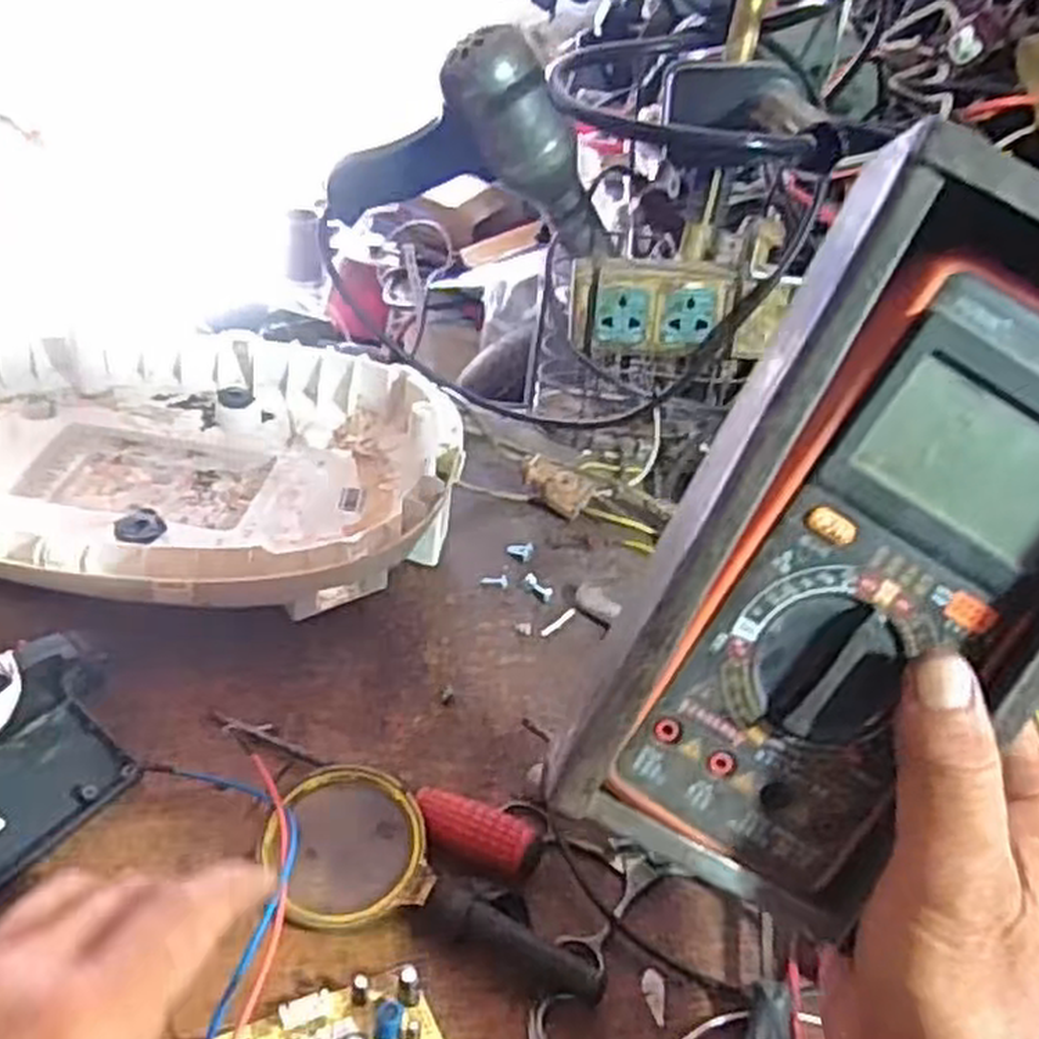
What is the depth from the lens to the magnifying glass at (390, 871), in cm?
37.7
